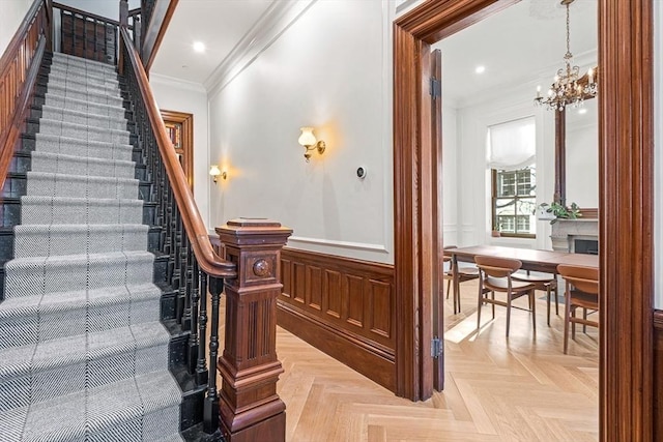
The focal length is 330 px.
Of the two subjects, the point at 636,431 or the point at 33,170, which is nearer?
the point at 636,431

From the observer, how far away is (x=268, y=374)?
55.3 inches

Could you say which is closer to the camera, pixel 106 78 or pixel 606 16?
pixel 606 16

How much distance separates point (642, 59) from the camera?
1.13 meters

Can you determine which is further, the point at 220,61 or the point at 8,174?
the point at 220,61

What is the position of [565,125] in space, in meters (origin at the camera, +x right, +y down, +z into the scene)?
(3.41, -1.39, 4.79)

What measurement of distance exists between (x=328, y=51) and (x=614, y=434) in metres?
2.98

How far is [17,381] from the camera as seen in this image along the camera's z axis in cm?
130

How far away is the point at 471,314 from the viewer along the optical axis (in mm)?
3914

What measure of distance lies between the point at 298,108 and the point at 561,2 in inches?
113

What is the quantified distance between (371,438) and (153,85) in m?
5.83

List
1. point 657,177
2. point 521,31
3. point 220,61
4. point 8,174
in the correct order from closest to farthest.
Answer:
point 657,177
point 8,174
point 521,31
point 220,61

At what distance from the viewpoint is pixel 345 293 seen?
2662 millimetres

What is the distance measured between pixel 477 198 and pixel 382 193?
4570 millimetres

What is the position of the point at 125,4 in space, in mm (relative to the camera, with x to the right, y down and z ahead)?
(-2747, -2892, 4379)

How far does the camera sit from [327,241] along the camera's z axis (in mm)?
2881

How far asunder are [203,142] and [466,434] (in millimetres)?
5583

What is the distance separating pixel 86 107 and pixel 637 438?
4.45 meters

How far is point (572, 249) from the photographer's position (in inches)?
180

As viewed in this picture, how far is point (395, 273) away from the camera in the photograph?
220 centimetres

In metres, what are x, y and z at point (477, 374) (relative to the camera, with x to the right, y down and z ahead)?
(1.09, 1.15, 2.45)

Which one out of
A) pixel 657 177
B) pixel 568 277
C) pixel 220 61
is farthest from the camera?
pixel 220 61

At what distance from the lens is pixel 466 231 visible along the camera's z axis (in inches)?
249
